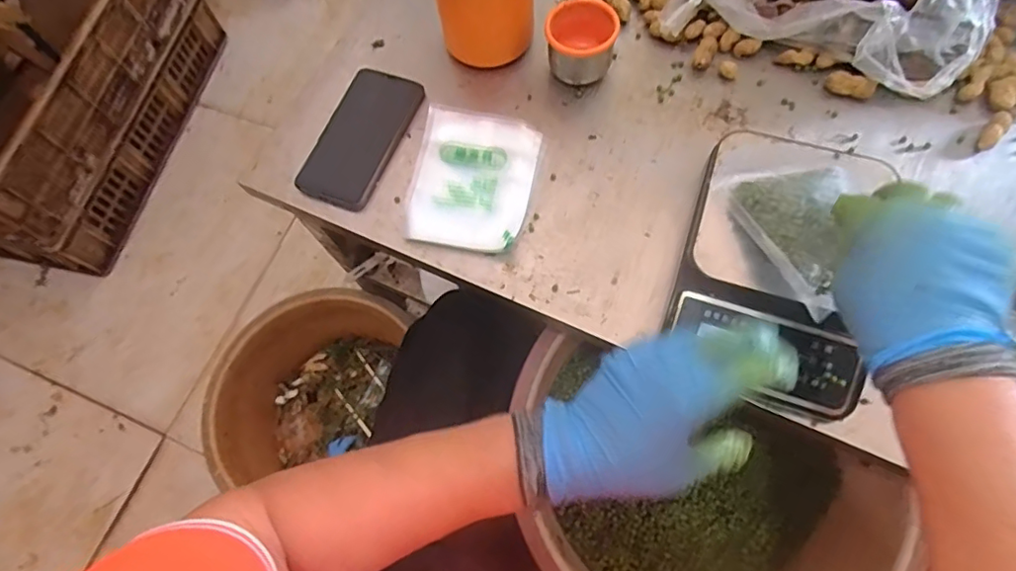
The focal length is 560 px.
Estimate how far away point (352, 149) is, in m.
0.56
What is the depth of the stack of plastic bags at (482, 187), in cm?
53.2
